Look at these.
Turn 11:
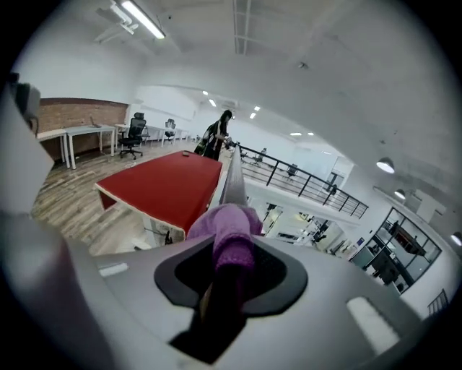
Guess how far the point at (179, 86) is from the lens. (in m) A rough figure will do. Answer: 2.2
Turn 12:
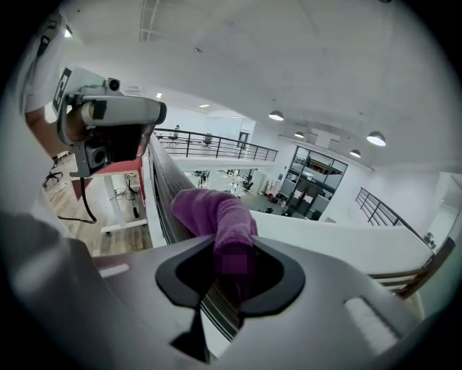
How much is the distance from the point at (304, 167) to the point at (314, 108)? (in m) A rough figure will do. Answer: 4.1
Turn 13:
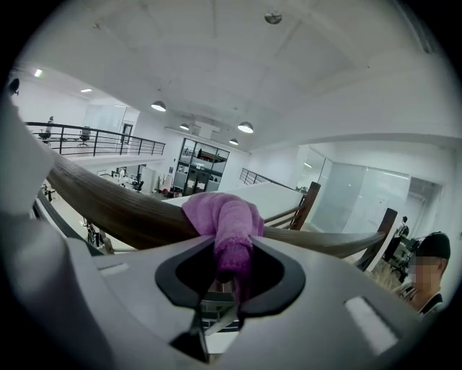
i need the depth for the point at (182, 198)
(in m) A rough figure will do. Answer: 1.7
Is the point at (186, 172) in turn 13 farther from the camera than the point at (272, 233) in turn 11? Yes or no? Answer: yes
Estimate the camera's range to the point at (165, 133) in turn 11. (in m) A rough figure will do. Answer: 4.5
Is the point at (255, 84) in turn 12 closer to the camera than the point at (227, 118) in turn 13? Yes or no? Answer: yes
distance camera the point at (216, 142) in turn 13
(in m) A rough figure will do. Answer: 6.9
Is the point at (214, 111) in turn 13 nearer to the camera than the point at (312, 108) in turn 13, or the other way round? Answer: point at (312, 108) in turn 13
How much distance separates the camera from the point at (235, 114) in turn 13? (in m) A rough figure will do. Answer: 4.6
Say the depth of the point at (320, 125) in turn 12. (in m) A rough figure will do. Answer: 4.5
